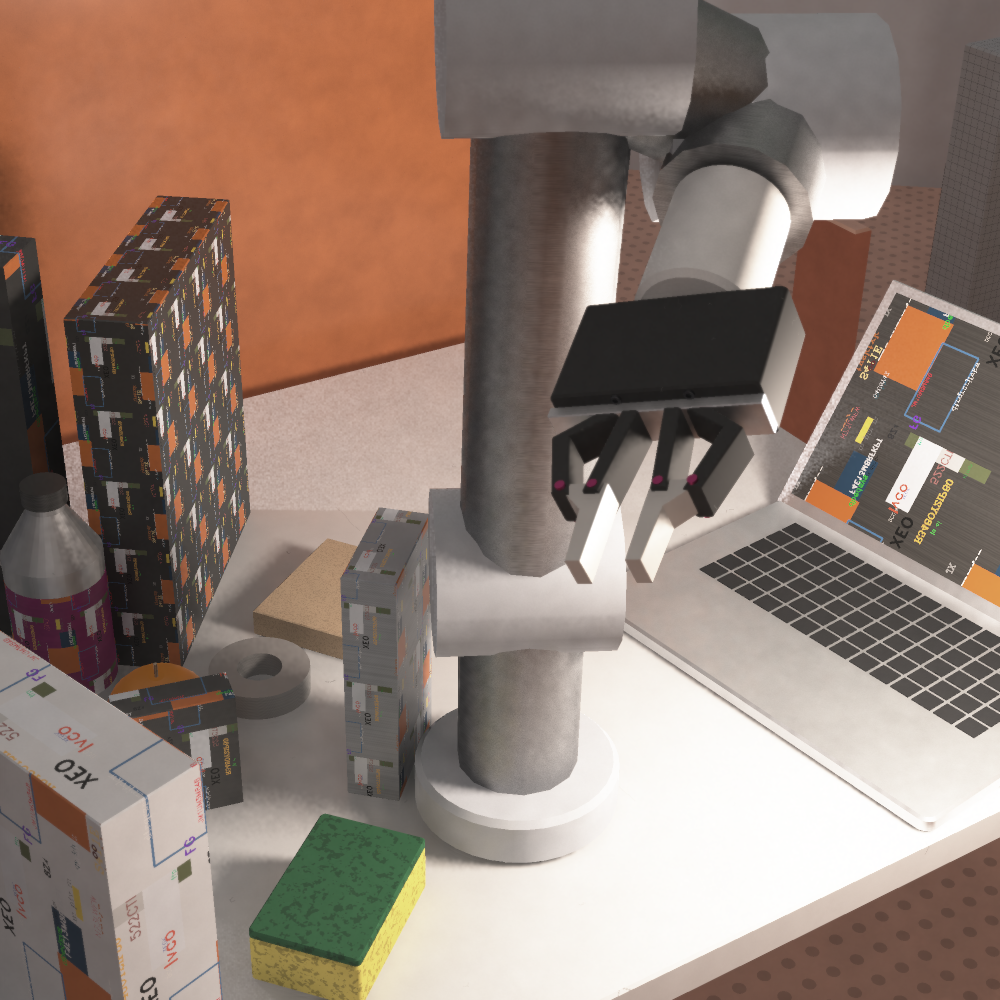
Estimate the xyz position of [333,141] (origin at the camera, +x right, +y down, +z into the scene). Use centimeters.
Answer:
(-15.4, -33.1, 157.0)

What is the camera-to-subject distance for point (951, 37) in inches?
147.04

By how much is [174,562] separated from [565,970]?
0.404m

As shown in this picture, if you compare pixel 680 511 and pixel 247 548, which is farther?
pixel 247 548

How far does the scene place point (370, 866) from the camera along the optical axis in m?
1.005

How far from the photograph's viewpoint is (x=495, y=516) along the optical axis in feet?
3.121

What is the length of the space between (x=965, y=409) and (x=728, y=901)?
487 mm

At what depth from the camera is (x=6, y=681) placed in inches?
33.50

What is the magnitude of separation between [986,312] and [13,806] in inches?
96.44

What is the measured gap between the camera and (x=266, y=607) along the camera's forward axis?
1.262 meters

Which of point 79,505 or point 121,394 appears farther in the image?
point 79,505

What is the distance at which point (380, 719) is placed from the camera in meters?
1.080

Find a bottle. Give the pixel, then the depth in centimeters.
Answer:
[60, 586], 112.2 centimeters

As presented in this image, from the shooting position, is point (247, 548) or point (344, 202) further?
point (344, 202)

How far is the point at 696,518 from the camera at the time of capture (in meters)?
1.421

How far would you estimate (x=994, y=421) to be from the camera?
131.7 cm

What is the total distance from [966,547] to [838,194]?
0.549 meters

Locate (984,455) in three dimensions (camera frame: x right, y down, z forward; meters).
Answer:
(0.375, -0.034, 1.316)
